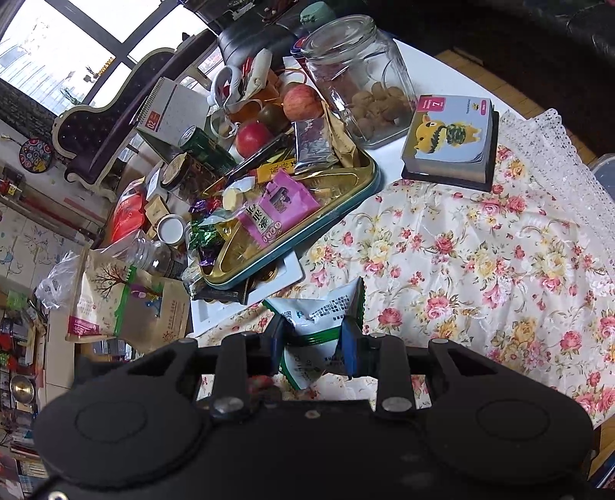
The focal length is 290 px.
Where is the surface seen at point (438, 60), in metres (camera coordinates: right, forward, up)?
(0.240, 0.428, 0.373)

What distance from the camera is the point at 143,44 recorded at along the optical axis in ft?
5.42

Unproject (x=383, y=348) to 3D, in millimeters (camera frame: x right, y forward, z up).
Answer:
(22, 85, -30)

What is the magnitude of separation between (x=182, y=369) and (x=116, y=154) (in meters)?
2.42

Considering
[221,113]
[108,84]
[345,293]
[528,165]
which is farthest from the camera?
[108,84]

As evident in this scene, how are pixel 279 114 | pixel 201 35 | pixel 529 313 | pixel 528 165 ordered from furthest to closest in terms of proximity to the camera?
pixel 201 35 > pixel 279 114 > pixel 528 165 > pixel 529 313

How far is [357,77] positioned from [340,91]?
32mm

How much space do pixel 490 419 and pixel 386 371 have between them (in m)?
0.03

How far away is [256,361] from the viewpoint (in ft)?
0.30

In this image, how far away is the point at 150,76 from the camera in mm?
1797

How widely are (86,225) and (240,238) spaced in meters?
2.33

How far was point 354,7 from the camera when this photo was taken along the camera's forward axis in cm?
62.7

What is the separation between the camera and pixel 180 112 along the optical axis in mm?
555

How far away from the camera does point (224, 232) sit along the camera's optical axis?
1.331 feet

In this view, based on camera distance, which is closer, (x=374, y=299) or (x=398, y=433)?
(x=398, y=433)

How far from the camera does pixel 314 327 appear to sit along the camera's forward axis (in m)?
0.13

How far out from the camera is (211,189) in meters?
0.47

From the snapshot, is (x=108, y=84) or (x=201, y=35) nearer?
(x=201, y=35)

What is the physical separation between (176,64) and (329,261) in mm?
2201

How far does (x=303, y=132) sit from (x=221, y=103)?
288mm

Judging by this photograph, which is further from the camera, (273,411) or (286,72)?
(286,72)

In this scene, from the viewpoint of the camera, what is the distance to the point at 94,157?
1.75 meters

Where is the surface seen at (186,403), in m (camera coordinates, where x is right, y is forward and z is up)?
(-0.028, 0.051, -0.033)
